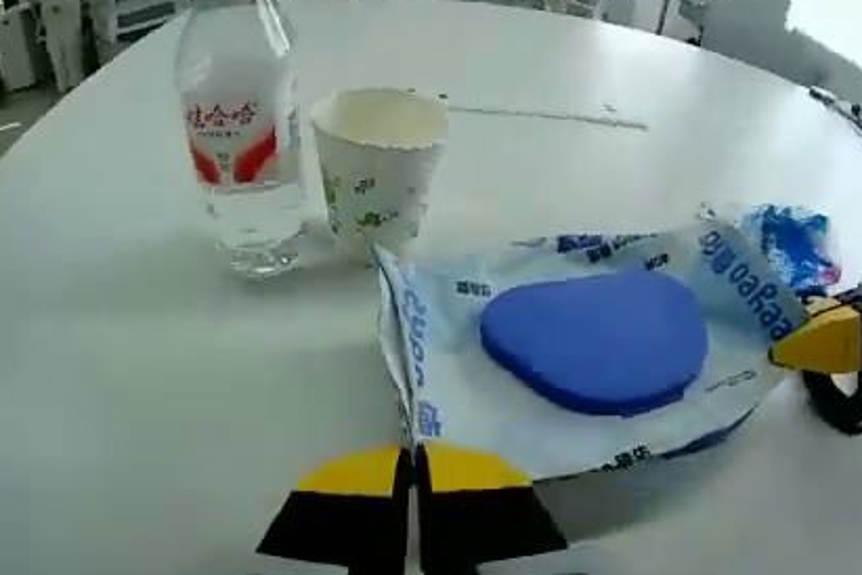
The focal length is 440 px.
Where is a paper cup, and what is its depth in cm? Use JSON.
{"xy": [363, 189], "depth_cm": 21.2}
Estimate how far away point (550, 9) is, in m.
2.404
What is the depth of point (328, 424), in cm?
17.8
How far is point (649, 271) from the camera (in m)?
0.200
